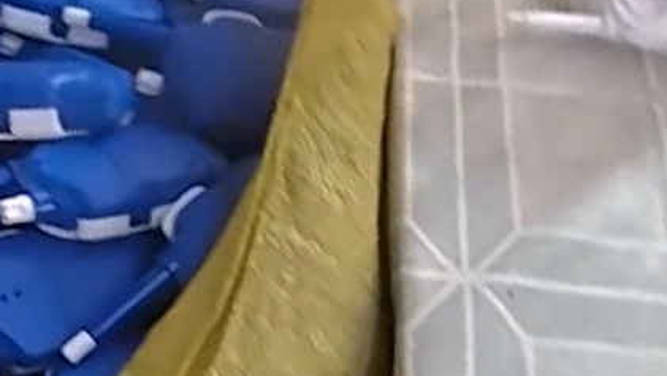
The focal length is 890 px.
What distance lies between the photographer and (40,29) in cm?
49.1

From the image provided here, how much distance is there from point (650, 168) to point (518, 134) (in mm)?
70

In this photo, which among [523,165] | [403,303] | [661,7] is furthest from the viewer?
[661,7]

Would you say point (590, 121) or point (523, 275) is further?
point (590, 121)

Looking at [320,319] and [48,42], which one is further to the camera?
[48,42]

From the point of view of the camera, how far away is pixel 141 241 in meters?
0.44

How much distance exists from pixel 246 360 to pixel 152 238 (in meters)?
0.08

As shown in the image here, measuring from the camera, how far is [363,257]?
44.3cm

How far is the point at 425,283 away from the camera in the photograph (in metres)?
0.43

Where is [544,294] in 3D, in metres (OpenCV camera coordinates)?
(0.100, 0.051, 0.433)

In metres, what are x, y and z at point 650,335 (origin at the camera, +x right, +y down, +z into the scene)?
(0.147, 0.069, 0.426)

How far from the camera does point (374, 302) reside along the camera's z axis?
43.9cm

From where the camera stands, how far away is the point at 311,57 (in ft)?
1.41

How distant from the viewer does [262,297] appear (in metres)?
0.42

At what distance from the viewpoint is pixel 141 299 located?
42.1 cm

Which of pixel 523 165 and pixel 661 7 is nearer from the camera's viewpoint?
pixel 523 165

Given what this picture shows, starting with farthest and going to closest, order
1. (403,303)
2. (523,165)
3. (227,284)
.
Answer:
(523,165)
(403,303)
(227,284)

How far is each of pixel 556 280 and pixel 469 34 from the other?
0.17m

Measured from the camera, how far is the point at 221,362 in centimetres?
41.0

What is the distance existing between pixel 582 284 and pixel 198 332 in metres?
0.19

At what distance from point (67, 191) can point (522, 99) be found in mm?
252

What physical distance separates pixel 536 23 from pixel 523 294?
0.579ft

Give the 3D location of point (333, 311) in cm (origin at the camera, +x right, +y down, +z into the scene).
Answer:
(0.0, 6.0, 43.2)
